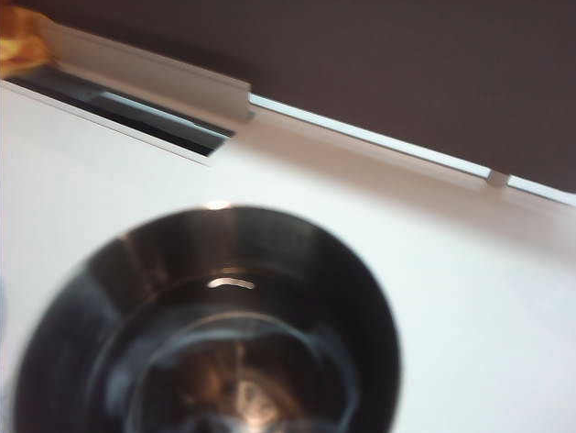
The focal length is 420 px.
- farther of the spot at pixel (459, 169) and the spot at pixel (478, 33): spot at pixel (459, 169)
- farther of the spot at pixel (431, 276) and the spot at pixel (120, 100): spot at pixel (120, 100)
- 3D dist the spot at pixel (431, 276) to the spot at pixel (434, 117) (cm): 19.2
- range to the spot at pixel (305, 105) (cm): 54.3
